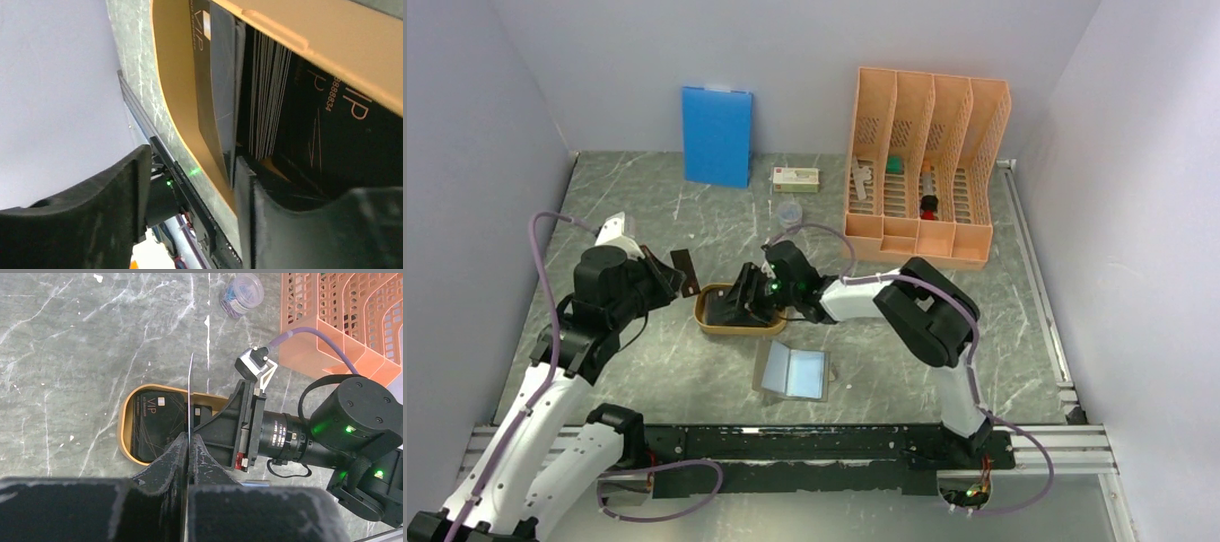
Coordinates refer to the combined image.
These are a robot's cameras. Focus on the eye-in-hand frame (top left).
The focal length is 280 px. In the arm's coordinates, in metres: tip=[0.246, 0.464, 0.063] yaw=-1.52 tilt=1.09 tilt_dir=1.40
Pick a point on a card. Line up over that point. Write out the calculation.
Card: pixel (217, 86)
Where the gripper would land: (216, 143)
Error right in the picture ≈ 0.002 m
Error up in the picture ≈ 0.039 m
Picture right, in the arm's axes = (cos(yaw), sin(yaw)) = (cos(-1.52), sin(-1.52)) = (0.051, -0.999)
Picture up, in the arm's axes = (-sin(yaw), cos(yaw)) = (0.999, 0.051)
Move = error right × picture right + error up × picture up = 0.002 × (0.051, -0.999) + 0.039 × (0.999, 0.051) = (0.039, 0.000) m
Goal = tip + move = (0.246, 0.464) + (0.039, 0.000) = (0.285, 0.464) m
Distance to move = √(0.039² + 0.000²) = 0.039 m
Lined up already (within 0.02 m)? 0.039 ≥ 0.02, so no
